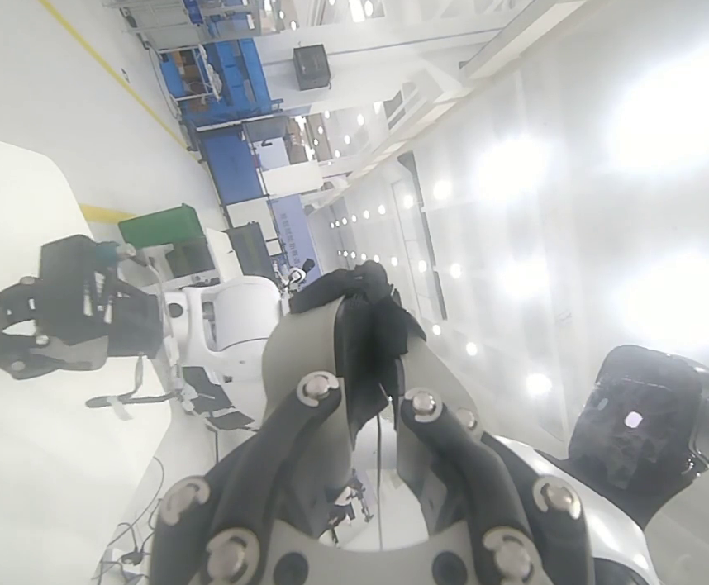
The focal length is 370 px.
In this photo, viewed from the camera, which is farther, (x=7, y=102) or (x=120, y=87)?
(x=120, y=87)

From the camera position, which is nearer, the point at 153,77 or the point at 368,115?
the point at 153,77

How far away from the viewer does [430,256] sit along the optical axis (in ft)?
30.004

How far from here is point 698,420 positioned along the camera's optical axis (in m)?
0.461

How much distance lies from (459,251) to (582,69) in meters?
3.937

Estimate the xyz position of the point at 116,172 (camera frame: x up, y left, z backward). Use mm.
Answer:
(842, 1676, -2808)

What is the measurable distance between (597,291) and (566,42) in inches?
150.19

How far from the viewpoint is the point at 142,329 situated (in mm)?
348

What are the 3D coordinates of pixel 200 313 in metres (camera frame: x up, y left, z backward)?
(-0.022, 0.148, -0.372)

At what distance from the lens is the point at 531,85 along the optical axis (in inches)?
243.83

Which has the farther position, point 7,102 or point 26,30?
point 26,30

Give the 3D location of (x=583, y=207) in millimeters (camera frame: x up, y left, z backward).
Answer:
(1317, -3646, -5625)

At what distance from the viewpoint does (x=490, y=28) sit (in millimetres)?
6515

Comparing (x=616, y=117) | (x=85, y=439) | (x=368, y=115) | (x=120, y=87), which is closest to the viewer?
(x=85, y=439)

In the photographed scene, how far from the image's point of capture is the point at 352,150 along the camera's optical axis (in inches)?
365.47

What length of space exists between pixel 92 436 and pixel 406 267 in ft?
30.139

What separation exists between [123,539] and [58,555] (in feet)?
5.274

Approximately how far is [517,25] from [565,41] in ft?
2.574

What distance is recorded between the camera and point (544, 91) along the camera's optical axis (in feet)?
19.651

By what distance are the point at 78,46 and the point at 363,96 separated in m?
5.233

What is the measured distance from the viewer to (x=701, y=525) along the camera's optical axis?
4.854 m

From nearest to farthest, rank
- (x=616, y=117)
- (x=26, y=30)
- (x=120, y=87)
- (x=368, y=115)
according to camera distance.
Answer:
(x=26, y=30), (x=120, y=87), (x=616, y=117), (x=368, y=115)

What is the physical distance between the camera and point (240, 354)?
384 millimetres
